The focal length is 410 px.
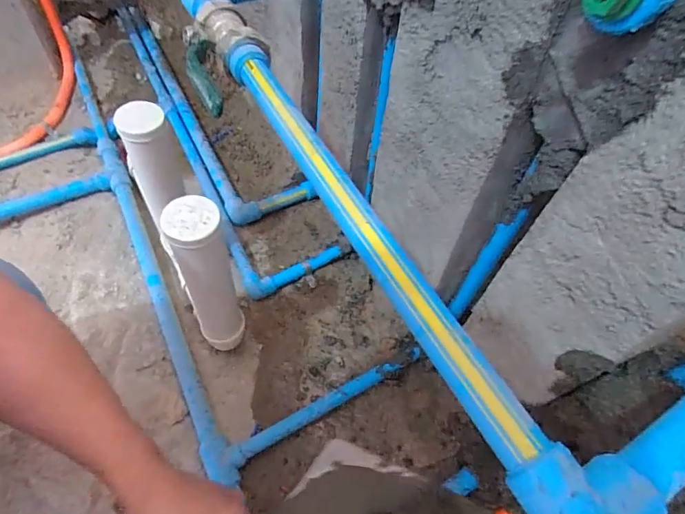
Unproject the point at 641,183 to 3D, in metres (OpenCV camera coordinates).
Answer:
(0.179, -0.044, 0.247)

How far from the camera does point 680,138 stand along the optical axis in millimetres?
219

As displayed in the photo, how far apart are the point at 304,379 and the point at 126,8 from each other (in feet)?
3.033

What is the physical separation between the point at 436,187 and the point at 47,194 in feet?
2.225

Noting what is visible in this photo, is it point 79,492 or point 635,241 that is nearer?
point 635,241

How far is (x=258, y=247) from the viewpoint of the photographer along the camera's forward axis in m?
0.721

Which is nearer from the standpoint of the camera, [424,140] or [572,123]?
[572,123]

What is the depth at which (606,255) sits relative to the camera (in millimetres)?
286

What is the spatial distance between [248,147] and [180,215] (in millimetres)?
492

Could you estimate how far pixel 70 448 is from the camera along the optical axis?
319 mm

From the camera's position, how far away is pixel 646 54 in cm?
21.9

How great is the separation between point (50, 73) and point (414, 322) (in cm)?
97.4

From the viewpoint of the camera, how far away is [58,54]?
845 millimetres

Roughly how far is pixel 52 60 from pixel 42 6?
0.094m

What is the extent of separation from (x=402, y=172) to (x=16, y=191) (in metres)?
0.712

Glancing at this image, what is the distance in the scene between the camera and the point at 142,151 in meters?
0.449

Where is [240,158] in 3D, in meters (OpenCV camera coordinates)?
(-0.200, -0.193, 0.812)

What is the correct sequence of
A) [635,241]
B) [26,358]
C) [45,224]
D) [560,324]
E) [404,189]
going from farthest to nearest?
1. [45,224]
2. [404,189]
3. [560,324]
4. [26,358]
5. [635,241]

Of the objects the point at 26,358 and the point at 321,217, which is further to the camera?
the point at 321,217

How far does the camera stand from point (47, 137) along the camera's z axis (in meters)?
0.782

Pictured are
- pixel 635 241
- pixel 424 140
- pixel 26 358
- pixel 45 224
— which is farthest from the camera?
pixel 45 224

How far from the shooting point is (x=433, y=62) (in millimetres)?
362

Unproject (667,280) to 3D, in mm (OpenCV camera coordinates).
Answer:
(200, 15, 254)
